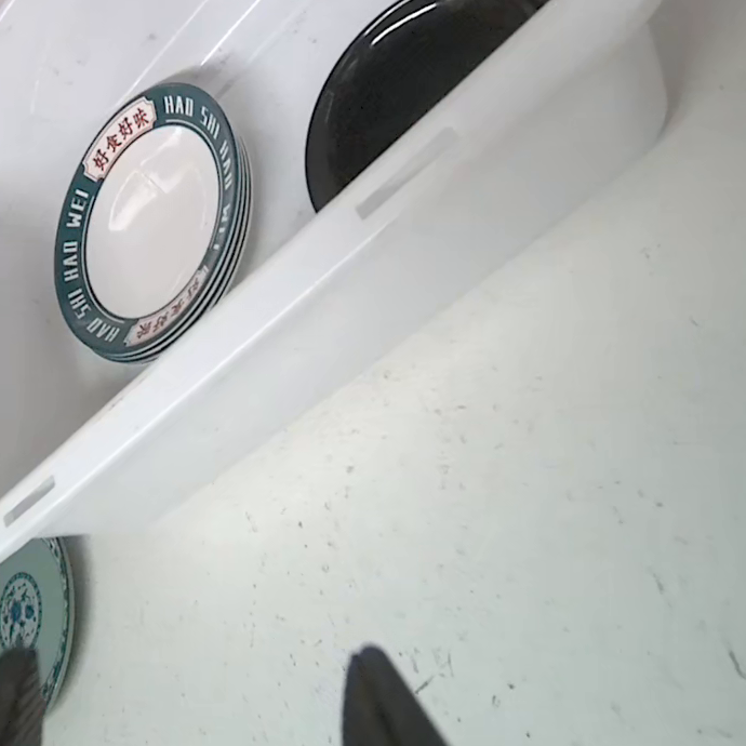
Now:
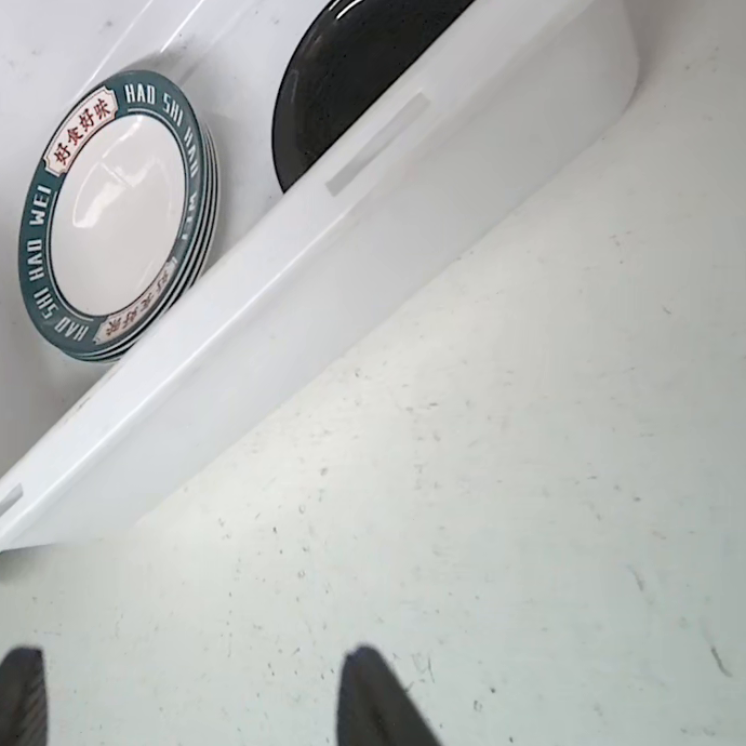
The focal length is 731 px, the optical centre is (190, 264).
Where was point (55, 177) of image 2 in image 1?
[93, 182]
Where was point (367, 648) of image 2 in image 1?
[373, 647]
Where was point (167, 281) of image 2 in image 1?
[197, 289]
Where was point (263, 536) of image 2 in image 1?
[288, 531]
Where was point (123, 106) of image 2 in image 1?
[162, 116]
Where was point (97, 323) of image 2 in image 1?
[128, 326]
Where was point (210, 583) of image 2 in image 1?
[235, 574]
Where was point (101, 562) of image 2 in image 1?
[128, 551]
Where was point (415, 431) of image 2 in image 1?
[442, 433]
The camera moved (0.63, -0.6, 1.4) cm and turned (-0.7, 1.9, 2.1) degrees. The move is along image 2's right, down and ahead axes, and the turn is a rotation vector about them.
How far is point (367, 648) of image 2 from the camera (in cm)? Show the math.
In image 1: (373, 647)
Lens distortion: small, but non-square pixels can throw off triangulation
Depth by eye ≈ 33.6 cm
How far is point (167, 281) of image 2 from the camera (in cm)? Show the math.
In image 1: (197, 289)
Lens distortion: small
With the camera's turn undone = (197, 289) rotated by (0.7, -1.9, -2.1) degrees = (174, 280)
Shift in x = 174 - 167 = 7 px, too small to triangulate
Depth by eye ≈ 43.2 cm
